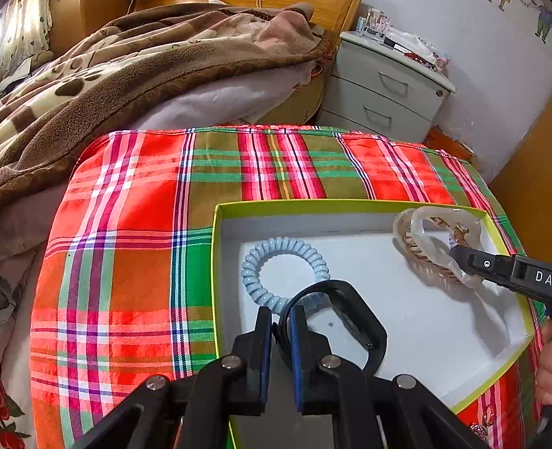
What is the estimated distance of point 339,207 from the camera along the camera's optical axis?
0.534 ft

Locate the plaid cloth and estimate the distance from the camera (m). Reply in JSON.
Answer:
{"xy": [124, 255], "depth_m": 0.140}

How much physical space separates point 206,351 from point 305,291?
0.216 feet

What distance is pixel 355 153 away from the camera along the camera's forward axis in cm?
25.0

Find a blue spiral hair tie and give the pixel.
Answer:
[266,251]

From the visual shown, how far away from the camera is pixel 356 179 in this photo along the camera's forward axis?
0.713 ft

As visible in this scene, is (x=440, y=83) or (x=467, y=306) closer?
(x=467, y=306)

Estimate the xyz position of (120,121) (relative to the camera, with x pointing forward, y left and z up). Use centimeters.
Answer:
(27.1, 21.5, 15.0)

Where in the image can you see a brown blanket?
(84,87)

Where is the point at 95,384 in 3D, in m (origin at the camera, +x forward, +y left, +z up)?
(0.090, 0.106, -0.088)

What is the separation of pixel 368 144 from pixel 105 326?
0.303 meters

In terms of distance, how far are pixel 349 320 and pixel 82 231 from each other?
0.198 metres

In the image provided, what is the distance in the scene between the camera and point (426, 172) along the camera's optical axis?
0.262m

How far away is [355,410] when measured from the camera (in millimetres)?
48

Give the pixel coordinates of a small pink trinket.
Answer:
(477, 428)

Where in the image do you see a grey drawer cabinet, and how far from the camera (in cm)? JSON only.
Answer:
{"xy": [387, 84], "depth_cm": 64.6}

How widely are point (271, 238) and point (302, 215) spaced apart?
0.084 ft

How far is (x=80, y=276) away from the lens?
12.3 cm

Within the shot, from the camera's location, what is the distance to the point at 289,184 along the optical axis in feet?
0.660

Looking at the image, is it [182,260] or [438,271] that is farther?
[438,271]

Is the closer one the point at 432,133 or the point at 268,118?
the point at 268,118

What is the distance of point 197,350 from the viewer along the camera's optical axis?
0.387ft

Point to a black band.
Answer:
[358,319]
